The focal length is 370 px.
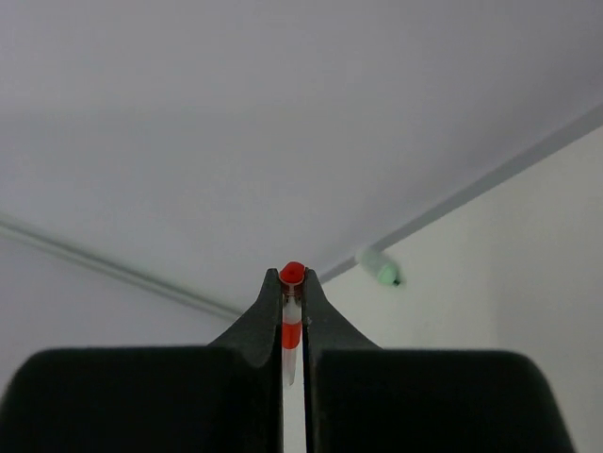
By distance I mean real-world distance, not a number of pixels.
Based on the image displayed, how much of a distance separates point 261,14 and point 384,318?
11.37 inches

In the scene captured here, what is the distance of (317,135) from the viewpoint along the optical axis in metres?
0.35

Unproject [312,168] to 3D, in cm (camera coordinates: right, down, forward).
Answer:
(1.3, -6.3, 39.3)

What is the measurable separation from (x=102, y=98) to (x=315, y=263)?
35.0 cm

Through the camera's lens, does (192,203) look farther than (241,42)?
Yes

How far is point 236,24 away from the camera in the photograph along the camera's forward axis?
0.908ft

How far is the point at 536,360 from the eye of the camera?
216 mm

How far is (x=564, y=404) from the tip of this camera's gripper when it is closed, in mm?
166

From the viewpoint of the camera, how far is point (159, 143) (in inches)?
16.15

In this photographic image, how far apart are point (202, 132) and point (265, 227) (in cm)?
17.1

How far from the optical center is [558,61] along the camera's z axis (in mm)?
251

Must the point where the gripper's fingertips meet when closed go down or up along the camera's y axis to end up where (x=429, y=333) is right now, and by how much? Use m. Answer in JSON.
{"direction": "down", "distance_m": 0.067}

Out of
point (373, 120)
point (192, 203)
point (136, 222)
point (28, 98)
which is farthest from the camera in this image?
point (136, 222)

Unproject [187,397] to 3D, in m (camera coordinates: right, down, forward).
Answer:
(-0.010, 0.015, 0.032)

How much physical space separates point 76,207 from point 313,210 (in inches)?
15.37

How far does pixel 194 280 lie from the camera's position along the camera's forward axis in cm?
73.0

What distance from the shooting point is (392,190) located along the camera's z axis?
39.4cm

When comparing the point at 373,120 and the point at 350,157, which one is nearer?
the point at 373,120

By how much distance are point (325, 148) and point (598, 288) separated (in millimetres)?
243

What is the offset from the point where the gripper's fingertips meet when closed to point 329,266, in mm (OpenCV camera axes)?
(47, 38, 412)

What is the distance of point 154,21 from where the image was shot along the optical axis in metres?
0.29

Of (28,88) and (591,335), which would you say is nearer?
(591,335)

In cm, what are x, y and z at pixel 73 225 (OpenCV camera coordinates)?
(-39.3, -0.4, 63.5)

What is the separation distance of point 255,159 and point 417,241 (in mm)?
191

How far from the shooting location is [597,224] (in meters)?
0.22

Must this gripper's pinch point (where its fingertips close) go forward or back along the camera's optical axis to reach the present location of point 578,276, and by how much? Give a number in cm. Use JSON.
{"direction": "forward", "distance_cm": 6.6}

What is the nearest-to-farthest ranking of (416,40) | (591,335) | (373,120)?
(591,335), (416,40), (373,120)
